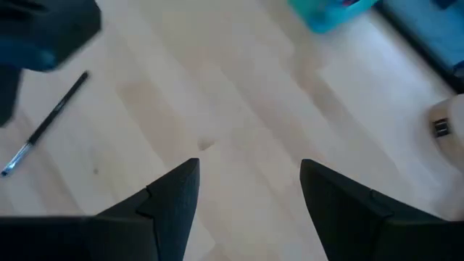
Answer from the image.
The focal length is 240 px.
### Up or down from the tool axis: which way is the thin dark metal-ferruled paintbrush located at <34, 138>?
down

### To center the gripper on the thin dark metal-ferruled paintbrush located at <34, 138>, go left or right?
left

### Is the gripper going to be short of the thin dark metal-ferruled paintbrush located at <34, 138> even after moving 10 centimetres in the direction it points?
yep

